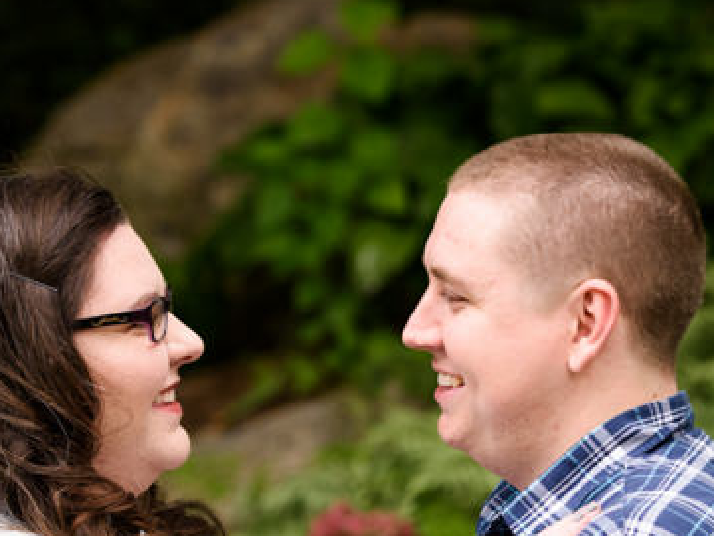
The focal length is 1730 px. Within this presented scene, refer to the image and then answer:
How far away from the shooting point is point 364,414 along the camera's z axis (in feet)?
20.5

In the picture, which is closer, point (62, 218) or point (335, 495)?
point (62, 218)

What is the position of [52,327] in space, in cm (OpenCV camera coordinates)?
(-37, 7, 214)

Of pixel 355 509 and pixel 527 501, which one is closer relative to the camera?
pixel 527 501

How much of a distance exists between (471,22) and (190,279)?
1.73 m

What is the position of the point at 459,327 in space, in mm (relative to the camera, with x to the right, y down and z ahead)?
(126, 73, 2132)

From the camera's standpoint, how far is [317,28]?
7.87 m

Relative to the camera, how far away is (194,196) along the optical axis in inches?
301

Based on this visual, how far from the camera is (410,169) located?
22.0 feet

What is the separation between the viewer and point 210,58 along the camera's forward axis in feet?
26.6

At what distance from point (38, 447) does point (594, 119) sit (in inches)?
180

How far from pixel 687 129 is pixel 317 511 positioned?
80.8 inches

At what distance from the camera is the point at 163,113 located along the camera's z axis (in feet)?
25.9

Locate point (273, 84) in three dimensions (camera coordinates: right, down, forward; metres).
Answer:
(-0.36, -0.82, 7.92)

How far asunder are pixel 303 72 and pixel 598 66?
138 centimetres

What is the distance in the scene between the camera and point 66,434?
2.16 metres

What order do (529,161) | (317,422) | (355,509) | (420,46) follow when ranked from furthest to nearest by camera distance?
(420,46), (317,422), (355,509), (529,161)

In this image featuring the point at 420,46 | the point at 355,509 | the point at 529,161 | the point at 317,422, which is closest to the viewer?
the point at 529,161

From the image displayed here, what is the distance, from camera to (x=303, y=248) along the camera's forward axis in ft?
22.0

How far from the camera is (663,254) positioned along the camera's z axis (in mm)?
2110

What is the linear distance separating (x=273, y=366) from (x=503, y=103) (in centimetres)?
149

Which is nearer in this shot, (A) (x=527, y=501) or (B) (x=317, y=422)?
(A) (x=527, y=501)

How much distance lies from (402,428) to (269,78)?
8.98 ft
